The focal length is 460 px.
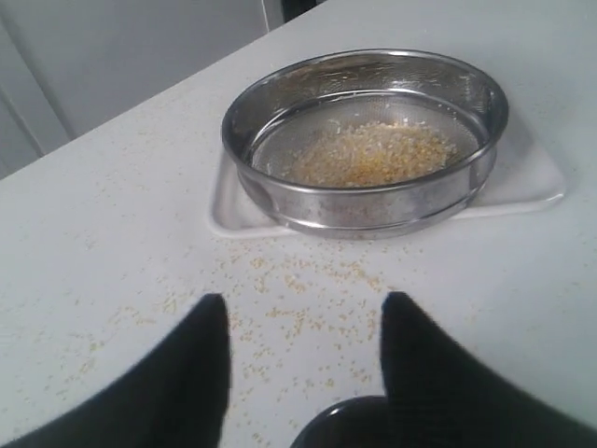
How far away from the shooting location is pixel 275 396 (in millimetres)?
247

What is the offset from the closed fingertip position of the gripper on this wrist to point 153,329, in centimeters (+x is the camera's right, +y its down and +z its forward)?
(-3.1, -0.6, -2.5)

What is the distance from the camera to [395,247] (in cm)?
30.9

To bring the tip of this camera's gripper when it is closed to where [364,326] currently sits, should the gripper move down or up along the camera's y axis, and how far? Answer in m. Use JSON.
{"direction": "down", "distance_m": 0.040}

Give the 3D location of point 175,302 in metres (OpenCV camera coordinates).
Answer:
(-0.028, 0.023, 0.108)

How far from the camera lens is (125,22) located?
86.8 cm

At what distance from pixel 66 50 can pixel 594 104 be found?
80.2cm

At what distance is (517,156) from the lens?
352mm

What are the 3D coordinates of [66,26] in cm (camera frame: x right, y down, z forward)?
(-39.7, -30.4, 79.9)

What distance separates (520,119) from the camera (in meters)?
0.375

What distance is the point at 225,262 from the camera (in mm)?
321

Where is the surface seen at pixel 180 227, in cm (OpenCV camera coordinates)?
(-9.0, 1.9, 35.5)

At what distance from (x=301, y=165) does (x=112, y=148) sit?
0.203 m

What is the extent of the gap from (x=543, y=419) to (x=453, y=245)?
0.809 ft

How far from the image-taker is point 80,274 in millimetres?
331

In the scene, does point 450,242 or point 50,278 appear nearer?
point 450,242

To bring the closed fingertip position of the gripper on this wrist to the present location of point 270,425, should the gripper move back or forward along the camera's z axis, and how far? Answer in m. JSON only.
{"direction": "forward", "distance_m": 0.117}

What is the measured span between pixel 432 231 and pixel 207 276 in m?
0.157

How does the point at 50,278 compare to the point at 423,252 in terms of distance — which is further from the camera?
the point at 50,278

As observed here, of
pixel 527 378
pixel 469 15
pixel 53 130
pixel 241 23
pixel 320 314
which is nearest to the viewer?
pixel 527 378

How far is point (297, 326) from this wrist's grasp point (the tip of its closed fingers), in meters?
0.162

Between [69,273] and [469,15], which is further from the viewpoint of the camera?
[469,15]

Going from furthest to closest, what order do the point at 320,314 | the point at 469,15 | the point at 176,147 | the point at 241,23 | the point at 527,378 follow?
the point at 241,23 > the point at 469,15 > the point at 176,147 > the point at 320,314 > the point at 527,378

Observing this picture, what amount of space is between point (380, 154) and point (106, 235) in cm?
22.0

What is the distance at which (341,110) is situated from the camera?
43.3 centimetres

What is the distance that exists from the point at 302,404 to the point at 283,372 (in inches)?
0.83

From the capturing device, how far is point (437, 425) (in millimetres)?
98
